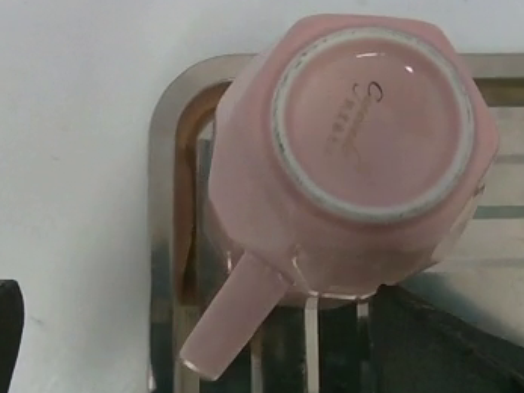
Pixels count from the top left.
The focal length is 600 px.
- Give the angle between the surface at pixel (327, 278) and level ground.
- 70°
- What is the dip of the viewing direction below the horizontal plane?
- 77°
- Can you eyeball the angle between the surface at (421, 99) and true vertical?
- 87°
